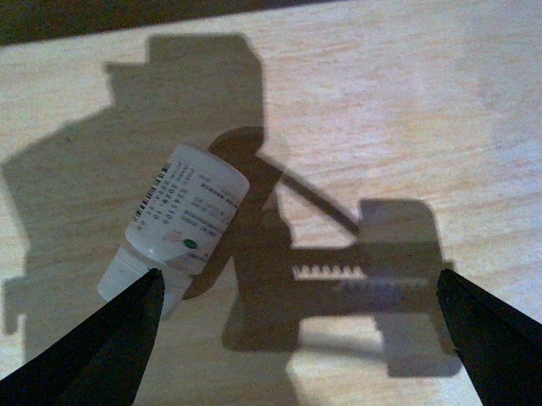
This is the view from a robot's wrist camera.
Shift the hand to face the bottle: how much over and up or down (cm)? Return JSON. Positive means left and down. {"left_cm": 3.5, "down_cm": -1.5}
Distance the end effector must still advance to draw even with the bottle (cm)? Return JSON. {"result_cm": 1.3}
